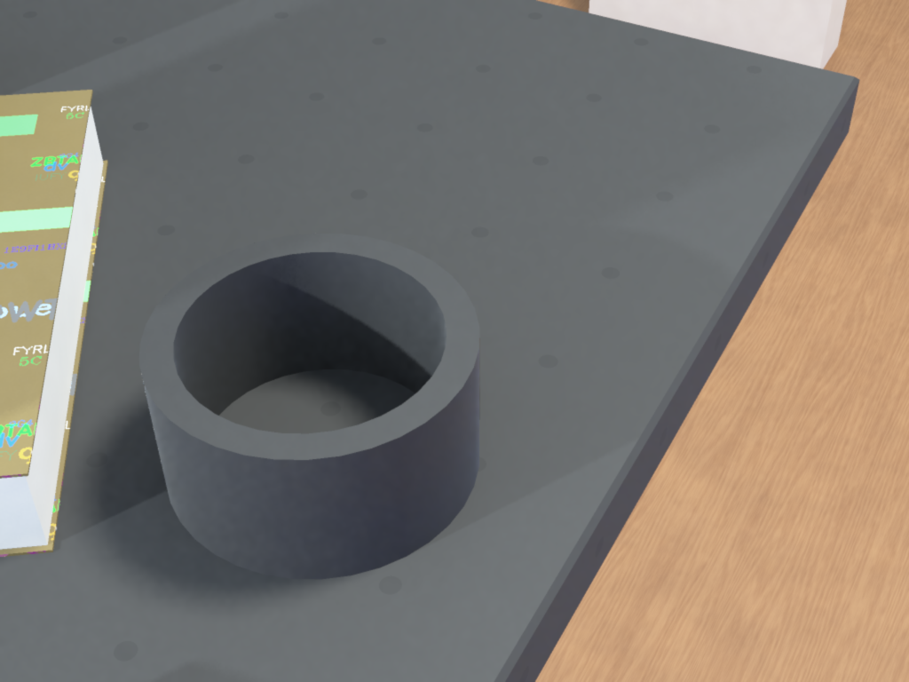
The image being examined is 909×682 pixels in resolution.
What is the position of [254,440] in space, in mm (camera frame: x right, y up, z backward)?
(-51, -25, -351)

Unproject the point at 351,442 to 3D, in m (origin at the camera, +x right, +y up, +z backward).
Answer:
(-0.026, -0.026, -0.350)

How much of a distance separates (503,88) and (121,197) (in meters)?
0.16

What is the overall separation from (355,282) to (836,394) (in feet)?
3.96

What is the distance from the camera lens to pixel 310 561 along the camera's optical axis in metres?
0.37

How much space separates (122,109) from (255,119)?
56mm

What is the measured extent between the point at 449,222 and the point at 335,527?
6.56 inches

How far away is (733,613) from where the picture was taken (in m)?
1.31

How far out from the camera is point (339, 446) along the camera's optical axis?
349mm

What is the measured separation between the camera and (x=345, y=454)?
0.35 meters

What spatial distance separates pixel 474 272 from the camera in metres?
0.48

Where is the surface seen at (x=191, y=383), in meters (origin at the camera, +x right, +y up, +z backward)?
(-0.077, -0.012, -0.401)

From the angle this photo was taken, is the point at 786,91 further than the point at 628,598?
No

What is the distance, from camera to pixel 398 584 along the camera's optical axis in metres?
0.38

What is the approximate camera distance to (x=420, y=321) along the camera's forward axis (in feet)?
1.34

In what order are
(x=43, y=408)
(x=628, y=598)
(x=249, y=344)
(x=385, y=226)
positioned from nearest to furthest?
(x=43, y=408), (x=249, y=344), (x=385, y=226), (x=628, y=598)

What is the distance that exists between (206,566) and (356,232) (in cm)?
15.7

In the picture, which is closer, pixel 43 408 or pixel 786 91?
pixel 43 408

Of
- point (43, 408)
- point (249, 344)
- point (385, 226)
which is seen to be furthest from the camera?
point (385, 226)

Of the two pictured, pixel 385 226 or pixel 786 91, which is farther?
pixel 786 91

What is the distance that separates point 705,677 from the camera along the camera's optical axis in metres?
1.25

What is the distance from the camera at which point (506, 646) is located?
0.36m

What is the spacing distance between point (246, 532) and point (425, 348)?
3.21 inches
